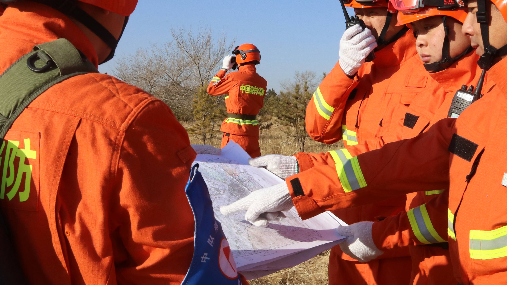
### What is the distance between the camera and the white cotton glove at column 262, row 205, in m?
1.50 m

